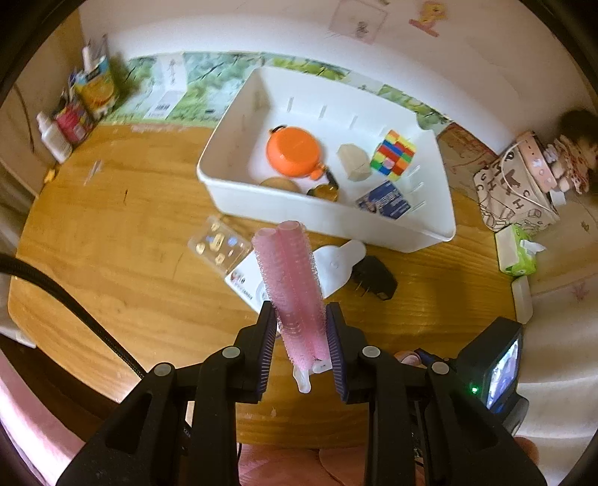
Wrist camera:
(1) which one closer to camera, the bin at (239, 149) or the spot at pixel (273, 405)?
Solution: The spot at pixel (273, 405).
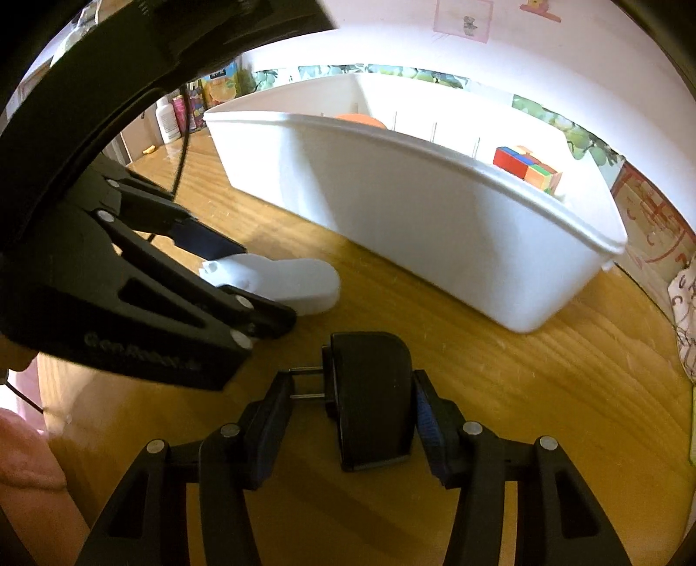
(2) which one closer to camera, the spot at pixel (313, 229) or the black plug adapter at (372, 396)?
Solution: The black plug adapter at (372, 396).
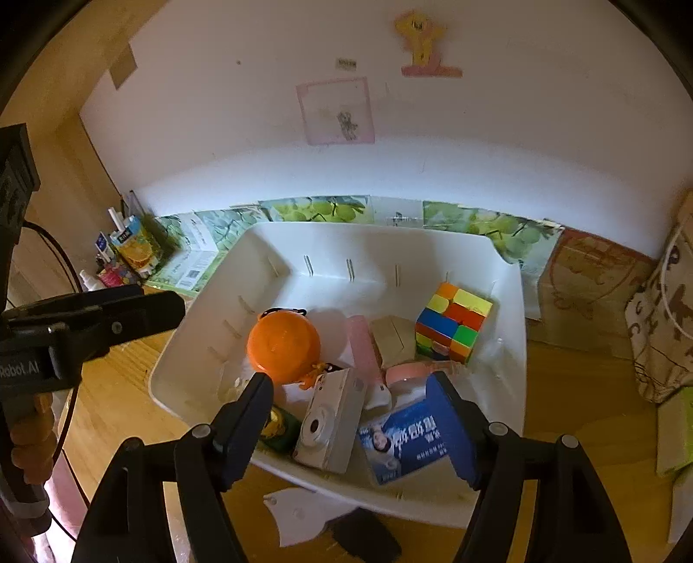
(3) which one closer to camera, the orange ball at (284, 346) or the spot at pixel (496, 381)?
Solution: The spot at pixel (496, 381).
